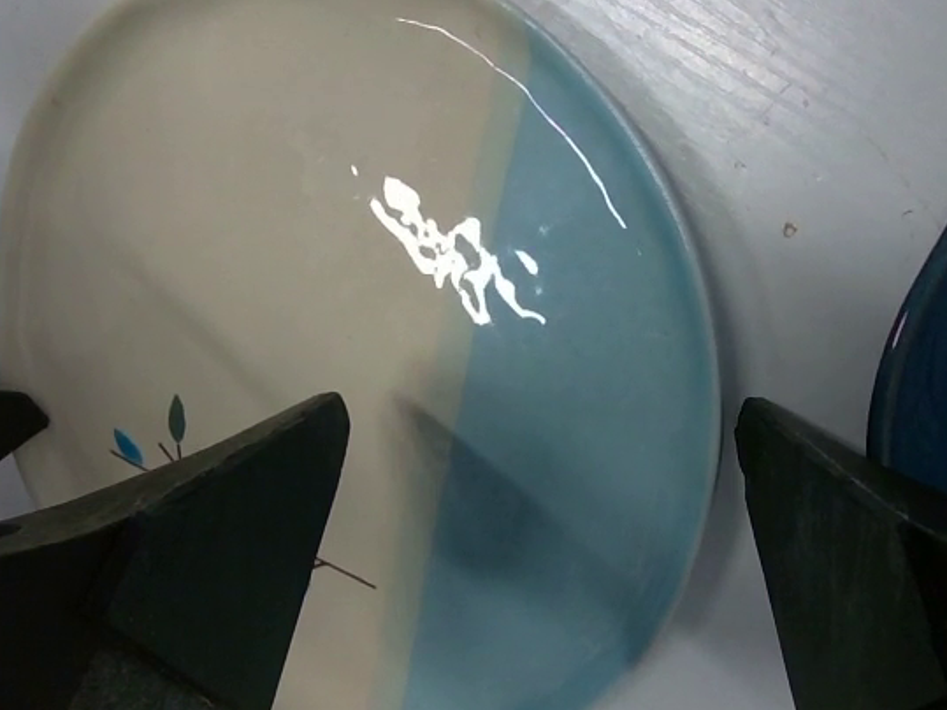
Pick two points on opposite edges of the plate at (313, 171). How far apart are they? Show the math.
Physical size ≈ 21.7 cm
Edges: (80, 41), (647, 644)
Apparent size = √((647 - 80)² + (644 - 41)²) = 828 px
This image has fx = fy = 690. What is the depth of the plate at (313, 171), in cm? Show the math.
Depth = focal length · physical size / apparent size = 690 · 21.7 / 828 = 18.1 cm
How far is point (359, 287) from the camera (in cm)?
17.2
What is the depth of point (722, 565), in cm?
15.5
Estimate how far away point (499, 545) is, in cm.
17.2
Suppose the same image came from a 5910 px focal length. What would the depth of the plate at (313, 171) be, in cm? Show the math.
Depth = focal length · physical size / apparent size = 5910 · 21.7 / 828 = 154.9 cm
